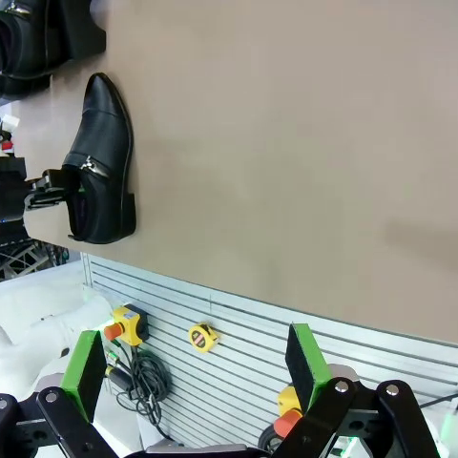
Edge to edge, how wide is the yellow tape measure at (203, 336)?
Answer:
6.1 centimetres or so.
